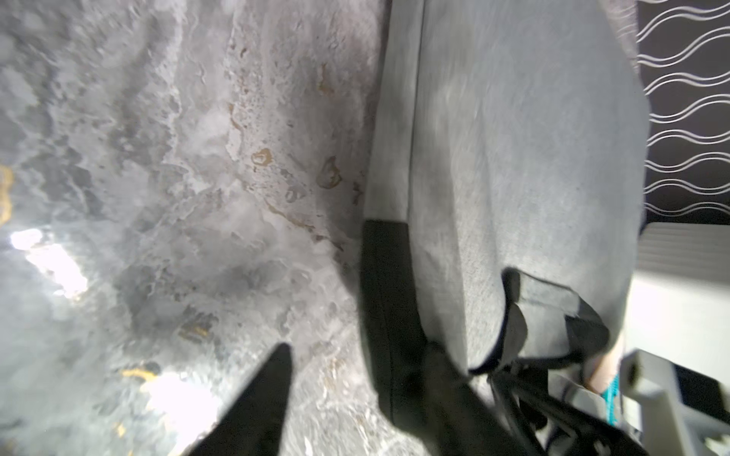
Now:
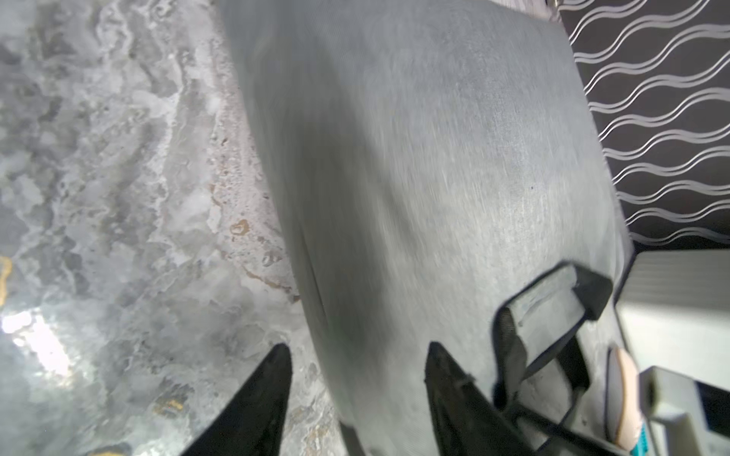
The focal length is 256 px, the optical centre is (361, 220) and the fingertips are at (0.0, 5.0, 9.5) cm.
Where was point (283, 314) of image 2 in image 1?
[305, 253]
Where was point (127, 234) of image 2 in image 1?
[139, 152]
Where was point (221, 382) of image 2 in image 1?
[244, 313]
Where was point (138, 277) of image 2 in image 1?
[154, 201]
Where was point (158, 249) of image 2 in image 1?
[174, 172]
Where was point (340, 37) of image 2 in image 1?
out of view
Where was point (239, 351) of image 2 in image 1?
[262, 286]
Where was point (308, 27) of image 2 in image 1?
out of view
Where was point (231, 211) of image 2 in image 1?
[252, 137]
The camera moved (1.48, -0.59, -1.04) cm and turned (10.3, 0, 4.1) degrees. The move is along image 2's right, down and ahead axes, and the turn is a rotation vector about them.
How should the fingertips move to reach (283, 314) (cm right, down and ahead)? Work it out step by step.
Same point in image 1: (305, 253)
Lens distortion: small
With the camera's turn undone = (305, 253) rotated by (-10.3, 0, -4.1) degrees = (307, 306)
Disparity in x = 307 - 283 = 24 px
Pixels from centre = 307 - 361 = -54 px
Depth = (focal length · move right - pixels from centre · move ahead) / disparity = (256 · 1.48 - (-54) · (-1.04)) / 24 = (378.88 - 56.16) / 24 = 322.72 / 24 = 13.4 cm
Right of the camera ≈ -4.1 cm
Down from the camera ≈ 4.6 cm
From the fingertips = (right, down, depth) - fingertips = (-4.1, 4.6, 13.4) - (0.0, 5.0, 9.5) = (-4.1, -0.4, 3.9) cm
Between the fingers? no
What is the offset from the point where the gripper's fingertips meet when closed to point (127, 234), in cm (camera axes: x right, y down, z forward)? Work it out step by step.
Same point in image 1: (139, 152)
Lens distortion: small, but non-square pixels can throw off triangulation
Depth ≈ 10.6 cm
Right of the camera = (x - centre x) · depth / focal length = (127 - 361) · 10.6 / 256 = -9.7 cm
Down from the camera = (y - centre y) · depth / focal length = (234 - 220) · 10.6 / 256 = 0.6 cm
From the fingertips = (right, down, depth) - fingertips = (-9.7, 0.6, 10.6) - (0.0, 5.0, 9.5) = (-9.7, -4.4, 1.1) cm
Between the fingers? no
